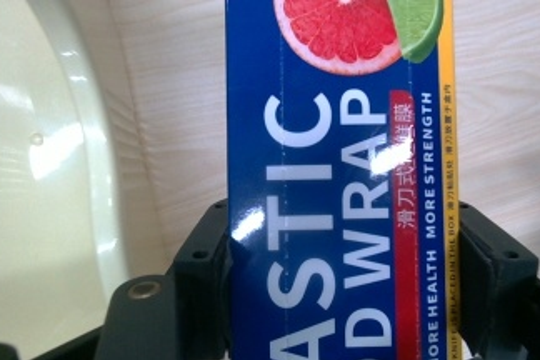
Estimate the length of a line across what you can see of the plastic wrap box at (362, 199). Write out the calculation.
Physical size: about 5.2 cm
Opposite edges: (229, 201), (457, 198)
Size in pixels = sqrt((457 - 229)^2 + (201 - 198)^2) = 228 px
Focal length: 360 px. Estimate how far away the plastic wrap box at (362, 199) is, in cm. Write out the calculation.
Distance = focal length * physical size / size in pixels = 360 * 5.2 / 228 = 8.2 cm
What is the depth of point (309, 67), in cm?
8.2
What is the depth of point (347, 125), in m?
0.082
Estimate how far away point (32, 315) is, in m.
0.270
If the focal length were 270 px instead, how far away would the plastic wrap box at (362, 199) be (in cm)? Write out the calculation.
Distance = focal length * physical size / size in pixels = 270 * 5.2 / 228 = 6.2 cm
